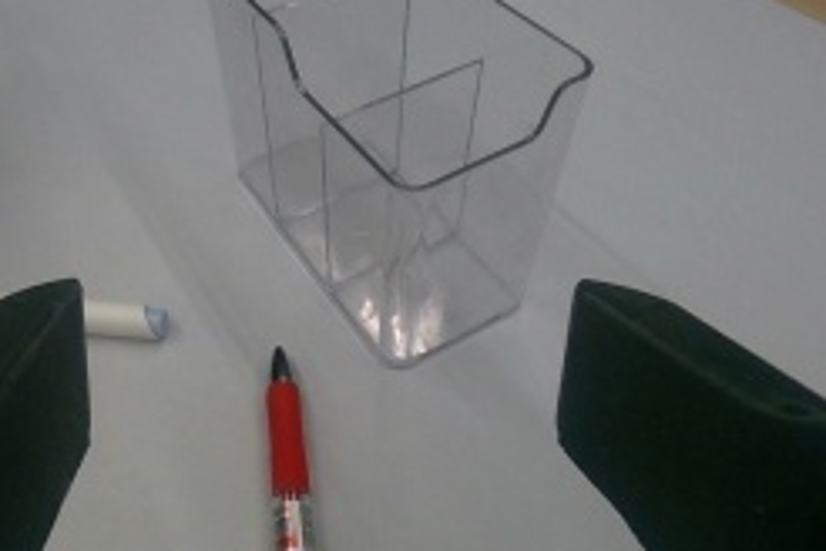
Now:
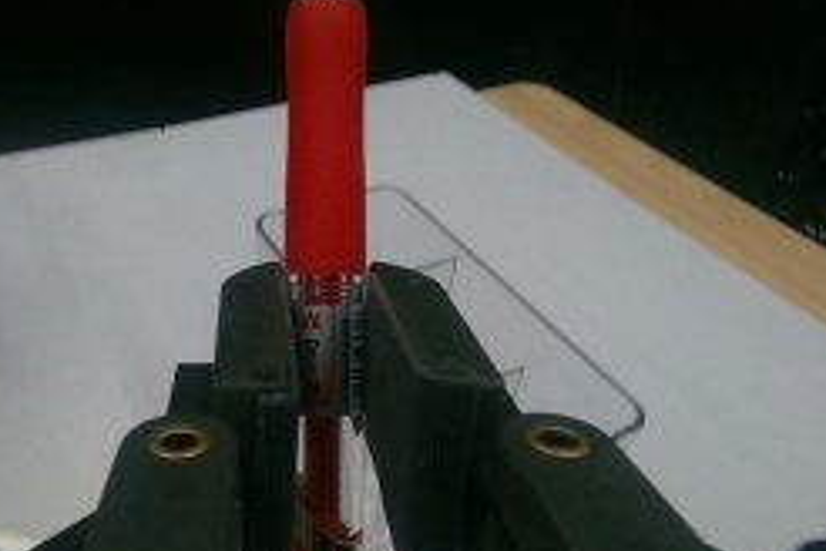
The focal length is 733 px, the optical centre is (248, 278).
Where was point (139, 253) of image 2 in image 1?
[115, 46]
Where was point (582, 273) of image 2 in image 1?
[573, 10]
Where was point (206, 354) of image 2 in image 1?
[188, 128]
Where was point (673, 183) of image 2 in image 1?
out of view
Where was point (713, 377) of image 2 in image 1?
[707, 91]
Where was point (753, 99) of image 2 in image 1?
out of view
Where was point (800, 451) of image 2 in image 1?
[793, 148]
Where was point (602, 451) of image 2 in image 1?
on the gripper
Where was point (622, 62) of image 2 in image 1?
out of view
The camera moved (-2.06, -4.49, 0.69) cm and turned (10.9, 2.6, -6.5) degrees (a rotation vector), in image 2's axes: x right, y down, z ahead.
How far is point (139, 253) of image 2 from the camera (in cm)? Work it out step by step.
Match in image 1: (115, 46)
Lens distortion: small
Corrected for the turn = (115, 46) rotated by (-10.9, -2.6, 6.5) degrees = (105, 176)
Disparity in y = 176 - 253 = -77 px
Pixels from centre = 176 - 278 = -102 px
Depth = (focal length · move down - pixels from centre · move ahead) / disparity = (733 · (-4.49) - (-102) · 0.69) / (-77) = (-3291.17 - (-70.38)) / (-77) = -3220.79 / (-77) = 41.8 cm
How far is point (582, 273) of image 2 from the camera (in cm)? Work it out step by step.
Match in image 1: (573, 10)
Lens distortion: small
Corrected for the turn = (573, 10) rotated by (-10.9, -2.6, 6.5) degrees = (539, 196)
Disparity in y = 196 - 273 = -77 px
Pixels from centre = 196 - 278 = -82 px
Depth = (focal length · move down - pixels from centre · move ahead) / disparity = (733 · (-4.49) - (-82) · 0.69) / (-77) = (-3291.17 - (-56.58)) / (-77) = -3234.59 / (-77) = 42.0 cm
